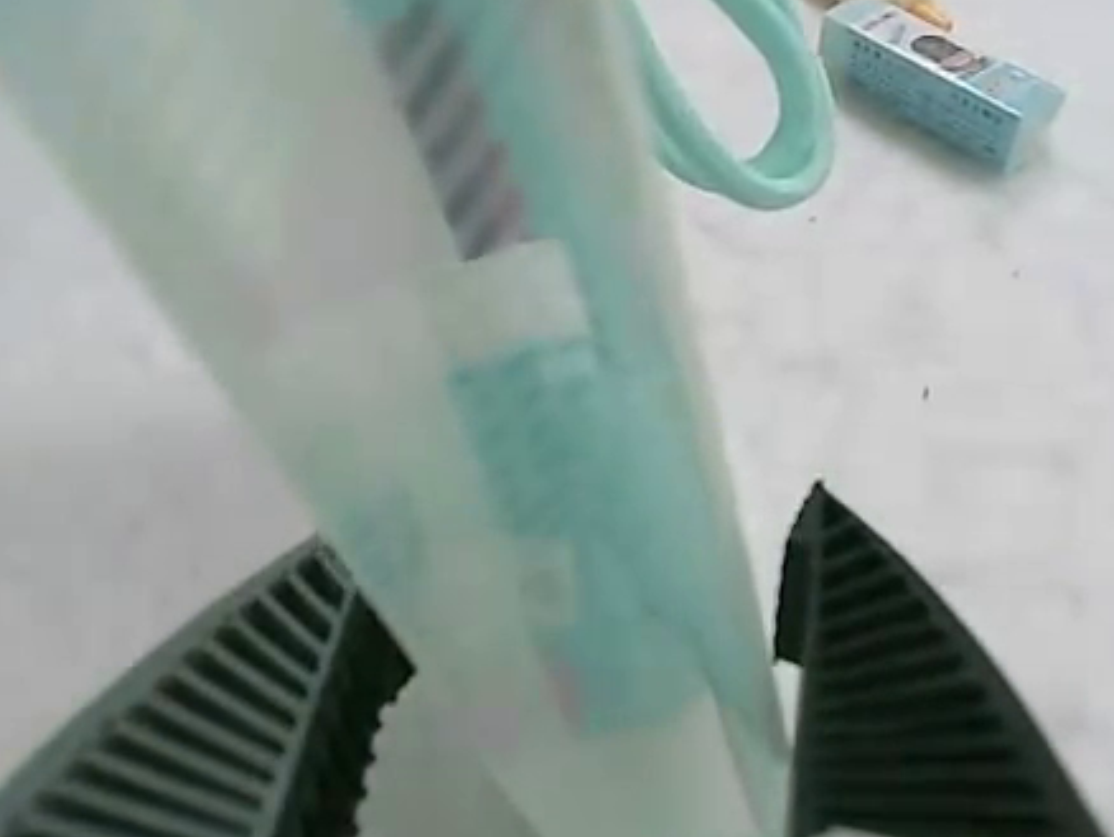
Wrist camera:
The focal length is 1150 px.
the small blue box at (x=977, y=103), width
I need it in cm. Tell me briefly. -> I'd estimate 1.8 cm.
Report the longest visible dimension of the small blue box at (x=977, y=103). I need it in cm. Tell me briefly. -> It's about 5.3 cm long.
